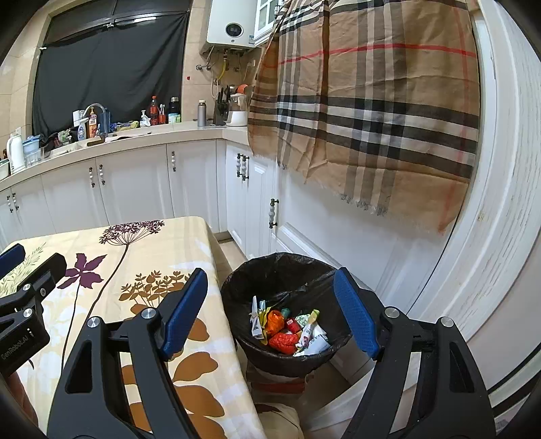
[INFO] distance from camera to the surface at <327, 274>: 45 centimetres
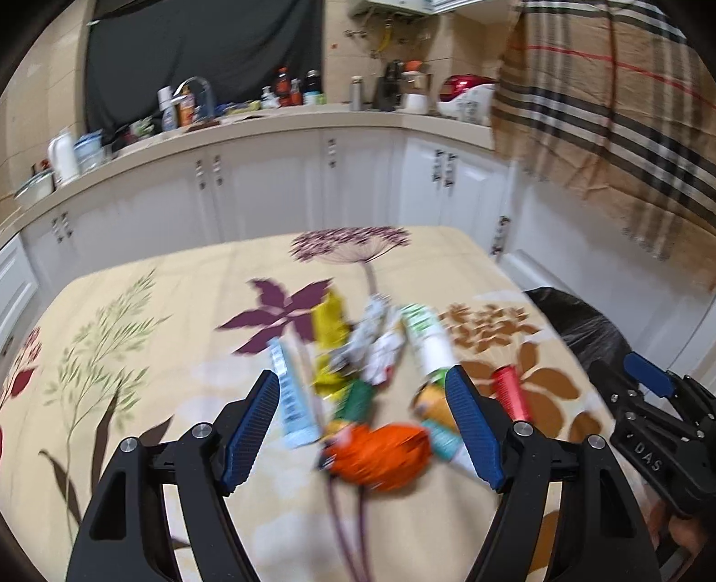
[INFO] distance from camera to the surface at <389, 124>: 97 centimetres
